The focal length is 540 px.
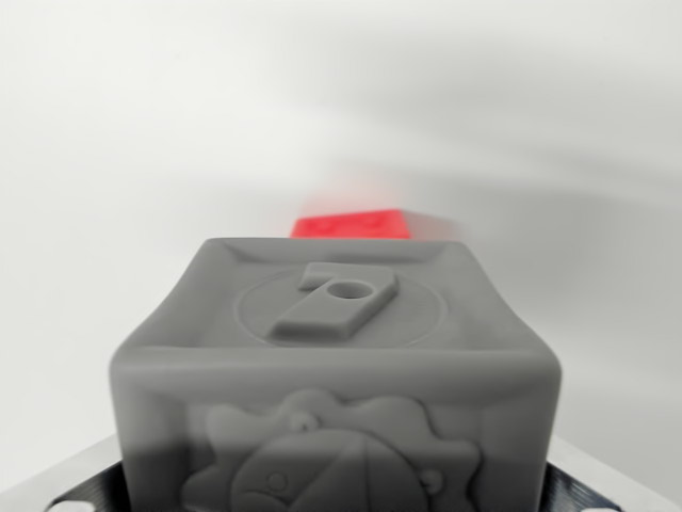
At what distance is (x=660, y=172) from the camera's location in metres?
0.270

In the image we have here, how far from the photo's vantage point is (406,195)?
27.3cm

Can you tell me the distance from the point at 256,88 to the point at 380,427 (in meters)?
0.220

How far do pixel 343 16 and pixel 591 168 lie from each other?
141mm

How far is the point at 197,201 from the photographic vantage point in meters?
0.274

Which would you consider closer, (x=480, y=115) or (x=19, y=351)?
(x=480, y=115)

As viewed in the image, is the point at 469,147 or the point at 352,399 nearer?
the point at 352,399

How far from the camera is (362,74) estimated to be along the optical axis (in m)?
0.257

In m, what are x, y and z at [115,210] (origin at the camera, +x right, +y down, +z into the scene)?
(-0.119, -0.024, 0.276)

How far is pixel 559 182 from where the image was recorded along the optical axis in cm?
27.1

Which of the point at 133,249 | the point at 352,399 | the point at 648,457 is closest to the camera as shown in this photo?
the point at 352,399

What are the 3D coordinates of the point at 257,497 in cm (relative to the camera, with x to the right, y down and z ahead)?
(-1.3, 3.3, 7.5)

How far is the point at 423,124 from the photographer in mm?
263

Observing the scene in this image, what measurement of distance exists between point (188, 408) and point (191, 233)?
8.69 inches

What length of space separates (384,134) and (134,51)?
0.404ft

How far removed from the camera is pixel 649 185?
27.2 cm

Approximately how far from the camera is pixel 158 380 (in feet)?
0.222

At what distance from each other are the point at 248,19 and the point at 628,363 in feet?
0.872

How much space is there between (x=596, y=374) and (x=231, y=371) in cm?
28.4

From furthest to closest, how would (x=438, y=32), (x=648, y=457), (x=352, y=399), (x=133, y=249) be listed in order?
(x=648, y=457) > (x=133, y=249) > (x=438, y=32) > (x=352, y=399)

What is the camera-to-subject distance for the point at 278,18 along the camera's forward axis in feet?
0.820

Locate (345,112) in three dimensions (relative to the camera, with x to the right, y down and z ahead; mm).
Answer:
(-2, -70, 262)

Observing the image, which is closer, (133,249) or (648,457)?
(133,249)
